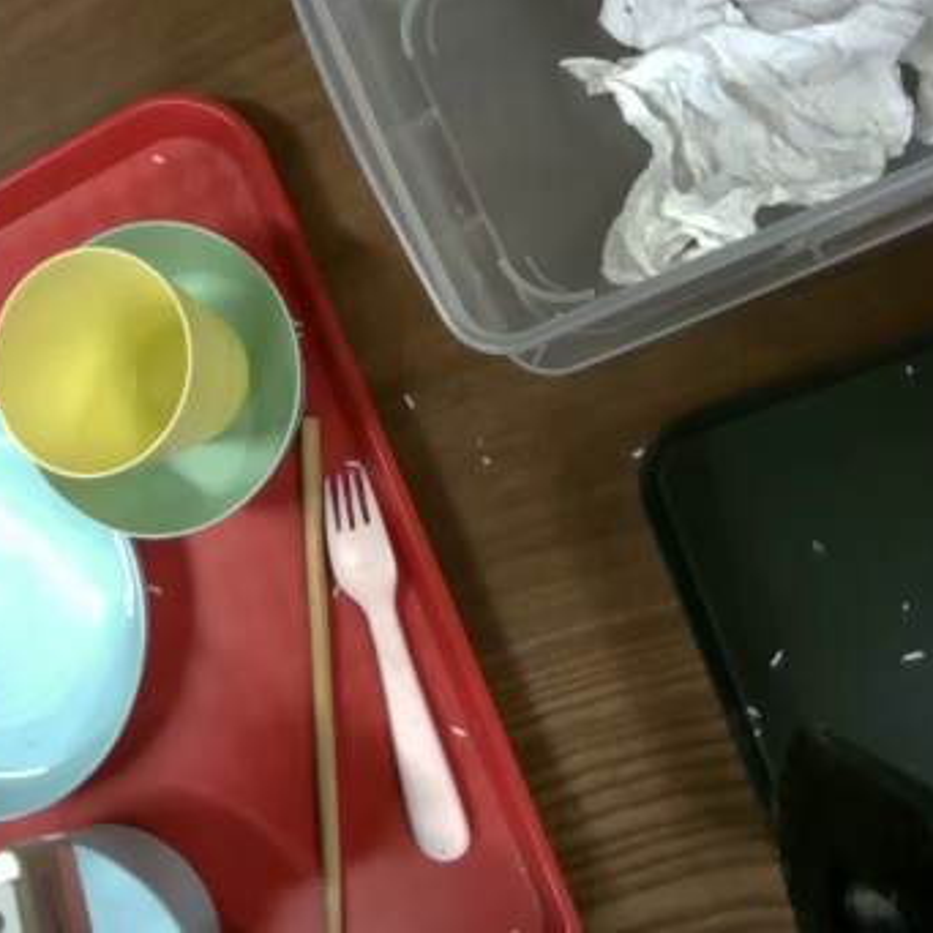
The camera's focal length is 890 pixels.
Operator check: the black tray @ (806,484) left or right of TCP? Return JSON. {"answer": "right"}
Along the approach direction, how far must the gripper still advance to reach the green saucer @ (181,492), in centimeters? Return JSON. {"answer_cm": 23.0}
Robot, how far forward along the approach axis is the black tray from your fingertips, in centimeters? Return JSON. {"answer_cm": 21.5}
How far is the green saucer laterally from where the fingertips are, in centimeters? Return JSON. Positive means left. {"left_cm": 6.5}
